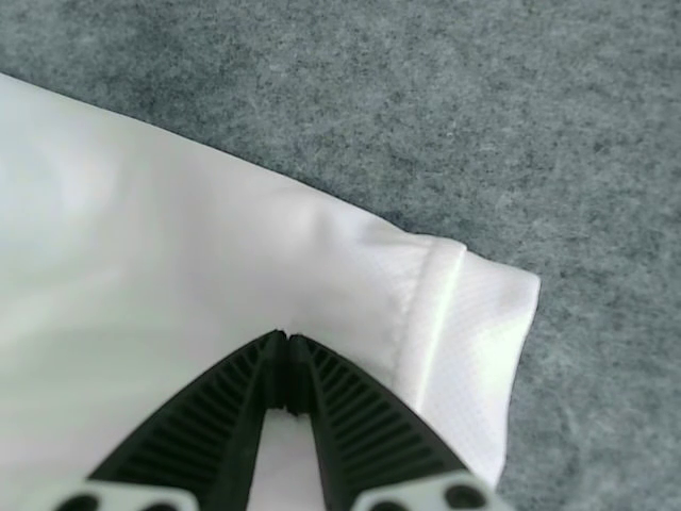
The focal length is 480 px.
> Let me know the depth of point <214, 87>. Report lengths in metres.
about 0.164 m
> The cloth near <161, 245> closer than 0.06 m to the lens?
no
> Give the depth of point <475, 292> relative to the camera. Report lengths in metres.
about 0.123 m
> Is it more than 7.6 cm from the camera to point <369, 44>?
yes
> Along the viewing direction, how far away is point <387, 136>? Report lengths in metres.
about 0.157 m
